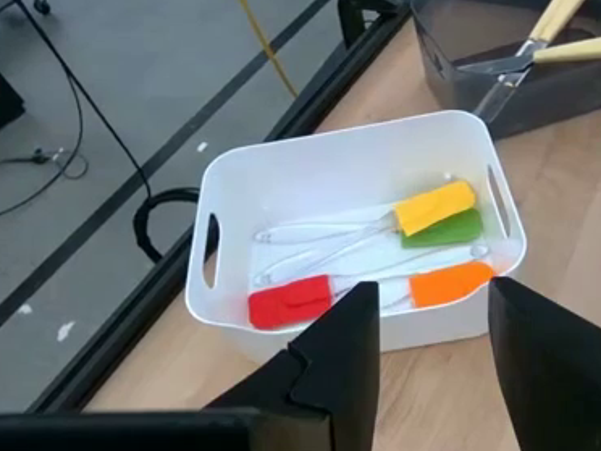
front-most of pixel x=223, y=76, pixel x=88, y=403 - pixel x=88, y=403
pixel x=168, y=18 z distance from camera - 257 cm
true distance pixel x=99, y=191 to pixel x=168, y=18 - 111 cm
